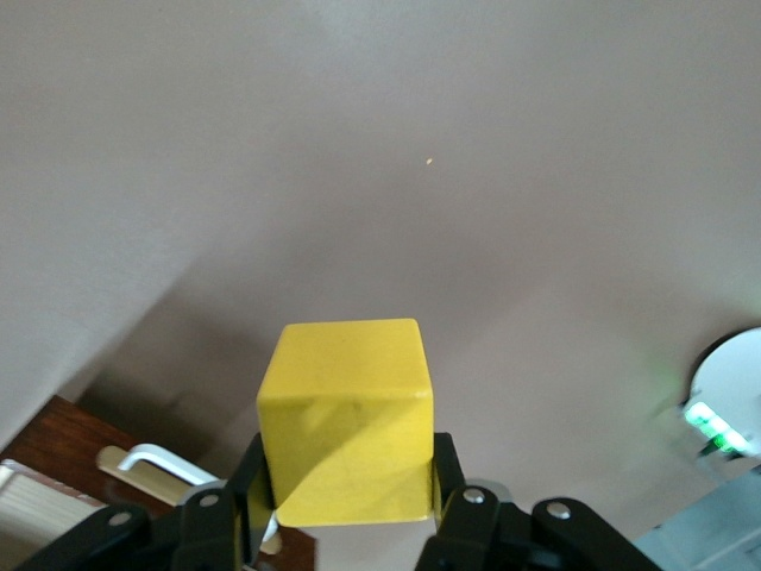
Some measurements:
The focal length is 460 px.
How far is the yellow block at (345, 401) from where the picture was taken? 5.0 in
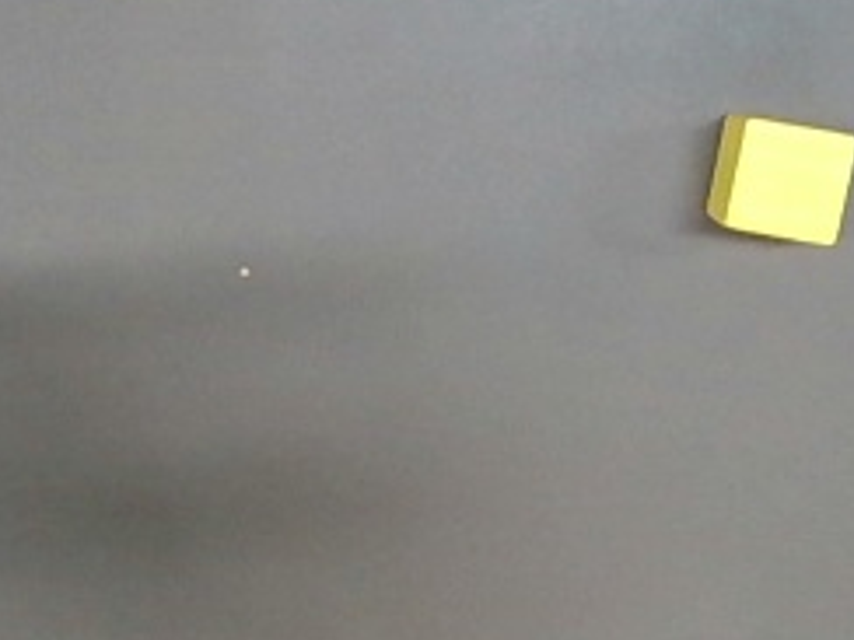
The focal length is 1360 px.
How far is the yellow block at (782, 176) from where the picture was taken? 23.2 in
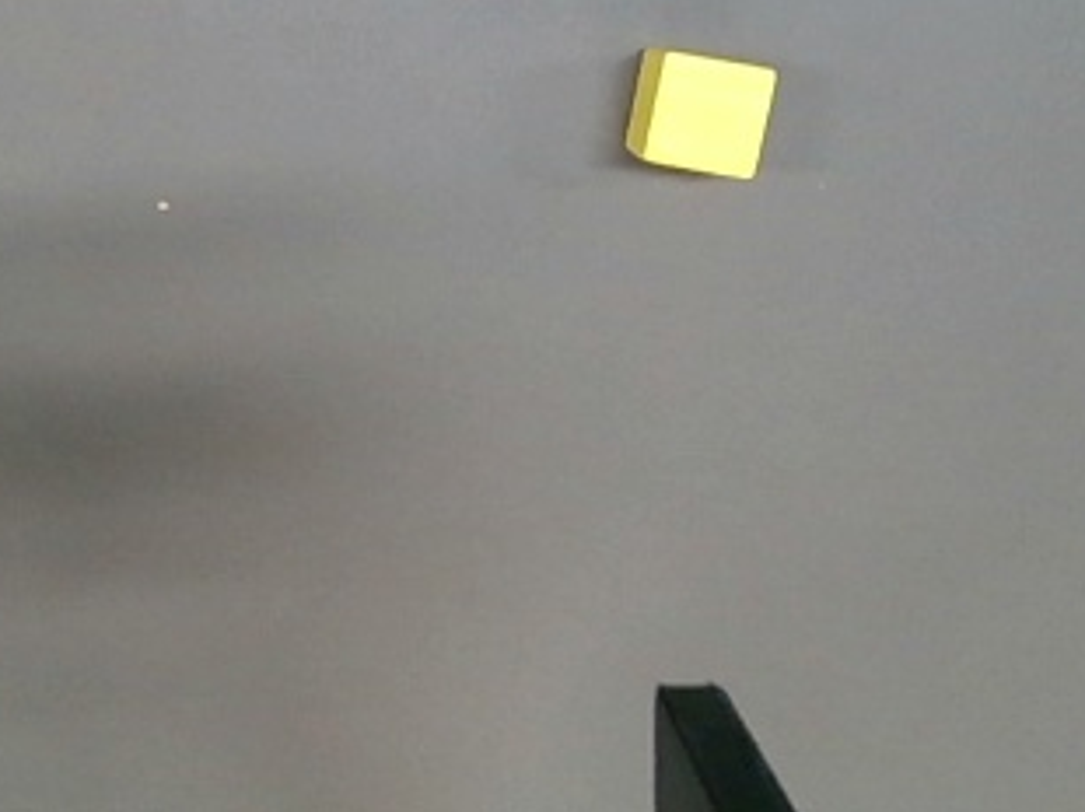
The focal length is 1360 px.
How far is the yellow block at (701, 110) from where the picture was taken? 23.2 in
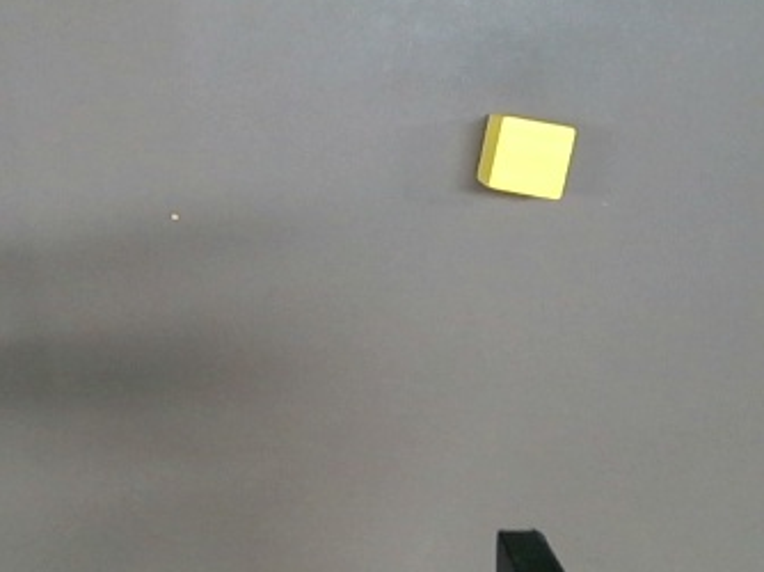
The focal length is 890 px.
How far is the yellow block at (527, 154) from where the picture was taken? 23.1 in
